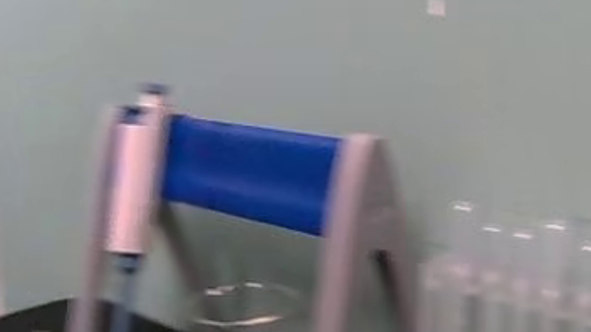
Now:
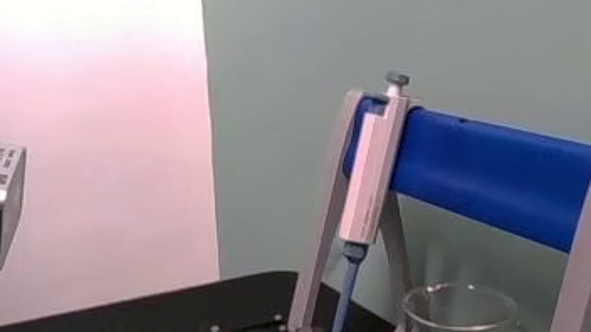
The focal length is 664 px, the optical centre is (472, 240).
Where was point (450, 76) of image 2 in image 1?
[217, 83]
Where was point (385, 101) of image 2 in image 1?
[144, 111]
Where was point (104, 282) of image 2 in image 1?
out of view
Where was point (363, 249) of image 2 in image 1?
[137, 258]
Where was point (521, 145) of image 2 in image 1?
[276, 143]
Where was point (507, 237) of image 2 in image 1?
[289, 233]
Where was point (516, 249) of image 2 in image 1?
[298, 243]
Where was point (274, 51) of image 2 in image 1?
[31, 67]
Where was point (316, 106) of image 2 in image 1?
[85, 122]
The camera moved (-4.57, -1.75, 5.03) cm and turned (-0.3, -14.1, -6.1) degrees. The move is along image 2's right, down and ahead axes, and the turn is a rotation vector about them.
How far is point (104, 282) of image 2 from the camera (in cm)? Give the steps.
In image 1: out of view, so can't triangulate
Estimated depth ≈ 97.7 cm
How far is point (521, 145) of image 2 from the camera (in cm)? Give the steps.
In image 1: (276, 143)
Lens distortion: small
Corrected for the turn = (276, 143) rotated by (0.3, 14.1, 6.1) degrees = (455, 132)
Shift in x = 455 − 521 = -66 px
Pixels from centre = 455 − 472 = -17 px
Depth = (focal length × move right − pixels from centre × move ahead) ÷ shift = (664 × (-4.57) − (-17) × 5.03) ÷ (-66) = (-3034.48 − (-85.51)) ÷ (-66) = -2948.97 ÷ (-66) = 44.7 cm
